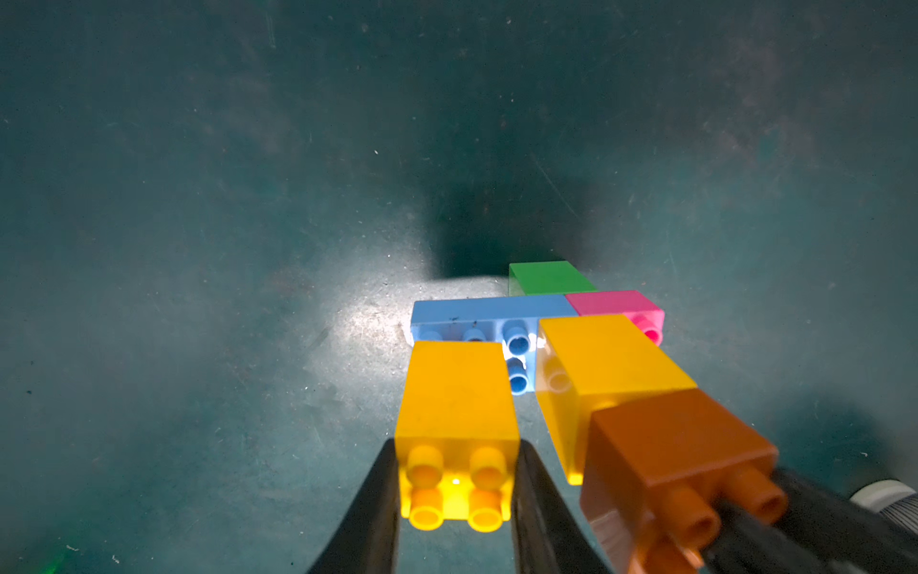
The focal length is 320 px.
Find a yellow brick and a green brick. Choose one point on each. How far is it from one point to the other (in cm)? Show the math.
Yellow brick: pixel (457, 431), depth ~ 8.2 cm
Green brick: pixel (550, 278), depth ~ 15.0 cm
Gap in the image plane ~ 5.8 cm
Depth gap = 15.0 - 8.2 = 6.8 cm
Distance = sqrt(gap in the image plane**2 + depth gap**2) = sqrt(5.8**2 + 6.8**2) = 8.9 cm
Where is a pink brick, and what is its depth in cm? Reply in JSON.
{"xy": [629, 303], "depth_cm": 12.7}
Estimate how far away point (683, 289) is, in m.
0.17
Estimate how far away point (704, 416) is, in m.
0.08
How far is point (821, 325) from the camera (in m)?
0.19
